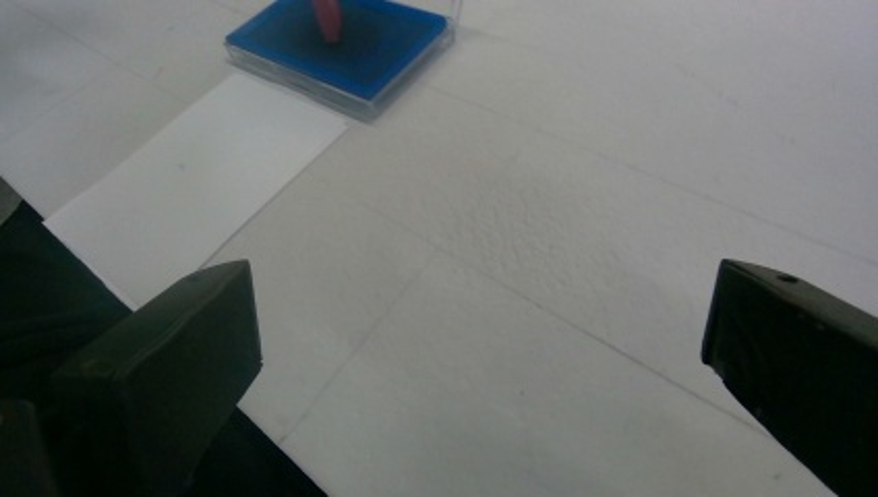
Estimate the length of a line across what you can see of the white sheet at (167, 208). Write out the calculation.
True size ≈ 15.0 cm
Opposite edges: (91, 268), (303, 102)
Size in pixels = √((303 - 91)² + (268 - 102)²) = 269 px
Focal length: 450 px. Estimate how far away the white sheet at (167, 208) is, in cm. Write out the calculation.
Distance from the camera = focal length × true size / size in pixels = 450 × 15.0 / 269 = 25.1 cm
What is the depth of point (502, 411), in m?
0.175
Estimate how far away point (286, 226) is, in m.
0.234
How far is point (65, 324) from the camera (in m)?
0.214
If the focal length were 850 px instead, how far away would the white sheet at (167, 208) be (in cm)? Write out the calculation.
Distance from the camera = focal length × true size / size in pixels = 850 × 15.0 / 269 = 47.4 cm
